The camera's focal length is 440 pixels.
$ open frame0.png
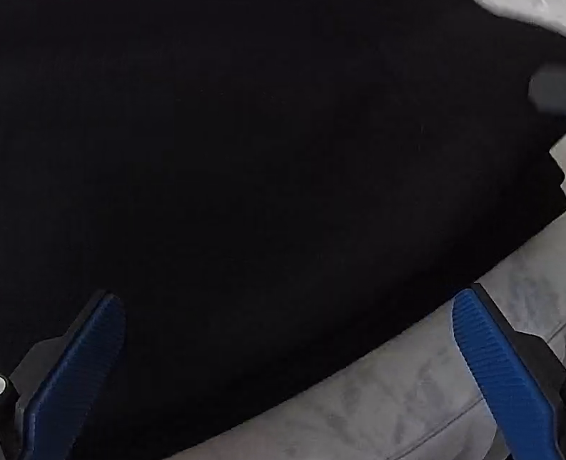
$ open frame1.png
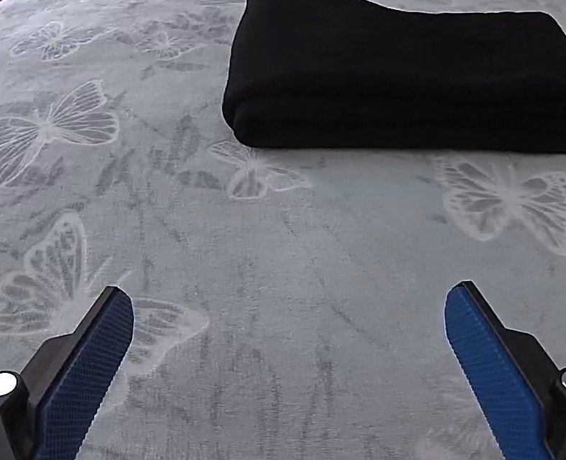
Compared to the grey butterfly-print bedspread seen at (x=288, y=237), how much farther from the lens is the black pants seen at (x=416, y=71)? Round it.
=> Around 0.04 meters, I think.
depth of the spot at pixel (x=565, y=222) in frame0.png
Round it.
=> 0.24 meters from the camera.
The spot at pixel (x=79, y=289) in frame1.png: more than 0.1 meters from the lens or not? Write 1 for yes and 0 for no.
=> 1
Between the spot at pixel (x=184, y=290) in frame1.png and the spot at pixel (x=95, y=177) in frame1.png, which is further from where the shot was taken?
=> The spot at pixel (x=95, y=177) in frame1.png is the farther one.
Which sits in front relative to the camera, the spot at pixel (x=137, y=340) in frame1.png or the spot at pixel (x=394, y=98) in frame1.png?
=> It looks like the spot at pixel (x=137, y=340) in frame1.png is nearer.
